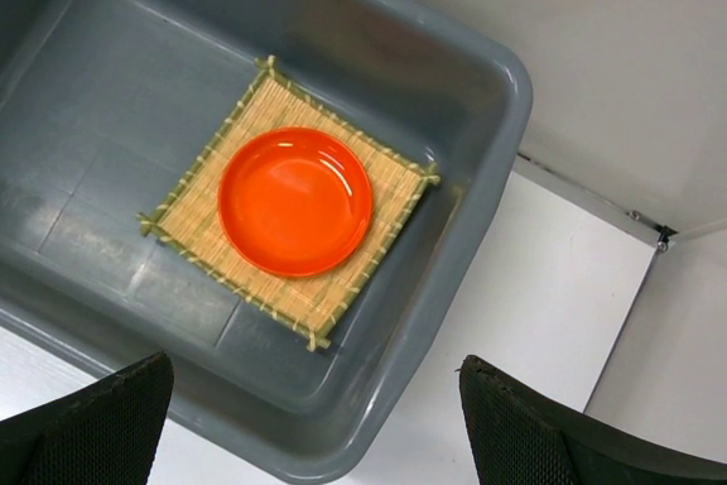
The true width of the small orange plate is 151 mm.
